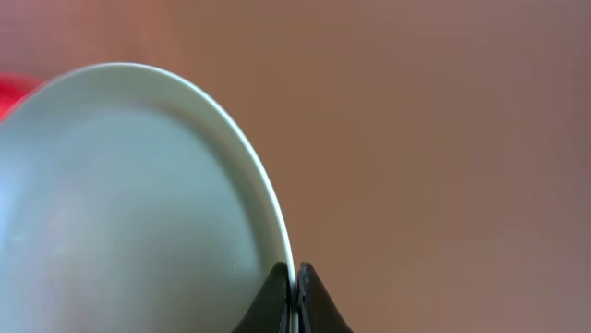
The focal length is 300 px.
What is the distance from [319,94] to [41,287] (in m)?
0.289

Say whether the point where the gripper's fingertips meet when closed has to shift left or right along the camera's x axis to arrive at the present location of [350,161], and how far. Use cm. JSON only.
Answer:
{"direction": "right", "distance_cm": 6.5}

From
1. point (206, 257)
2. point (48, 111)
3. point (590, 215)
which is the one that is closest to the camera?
point (206, 257)

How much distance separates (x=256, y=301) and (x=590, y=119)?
41.1cm

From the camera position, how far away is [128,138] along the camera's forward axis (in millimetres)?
138

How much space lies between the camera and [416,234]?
319 millimetres

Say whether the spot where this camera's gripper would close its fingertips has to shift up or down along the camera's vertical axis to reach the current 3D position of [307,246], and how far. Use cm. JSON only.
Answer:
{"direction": "down", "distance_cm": 5.4}

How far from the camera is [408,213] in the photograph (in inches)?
12.66

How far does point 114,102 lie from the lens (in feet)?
0.467

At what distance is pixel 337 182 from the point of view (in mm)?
330

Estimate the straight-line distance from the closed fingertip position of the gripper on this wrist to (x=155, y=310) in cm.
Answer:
7.0

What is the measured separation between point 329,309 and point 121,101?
0.438ft

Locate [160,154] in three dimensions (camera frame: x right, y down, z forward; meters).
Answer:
(-0.059, -0.005, 0.132)

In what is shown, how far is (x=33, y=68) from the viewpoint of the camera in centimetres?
29.7

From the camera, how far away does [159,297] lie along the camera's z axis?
12.5 centimetres

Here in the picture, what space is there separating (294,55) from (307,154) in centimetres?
11.7

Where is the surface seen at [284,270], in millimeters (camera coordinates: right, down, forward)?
(-2, 29, 84)

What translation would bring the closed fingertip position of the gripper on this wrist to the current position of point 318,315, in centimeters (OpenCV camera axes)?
(0.5, -0.4, -3.4)

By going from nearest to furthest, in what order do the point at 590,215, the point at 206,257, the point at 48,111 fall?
the point at 206,257 < the point at 48,111 < the point at 590,215

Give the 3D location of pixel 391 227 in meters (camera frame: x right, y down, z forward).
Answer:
(0.107, 0.066, 0.322)

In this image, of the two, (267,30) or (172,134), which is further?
(267,30)

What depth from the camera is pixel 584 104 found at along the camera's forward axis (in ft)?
1.025

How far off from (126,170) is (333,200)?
0.230 metres

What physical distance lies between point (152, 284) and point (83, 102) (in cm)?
9.2

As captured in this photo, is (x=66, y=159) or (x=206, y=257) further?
(x=66, y=159)

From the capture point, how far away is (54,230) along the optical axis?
144 mm
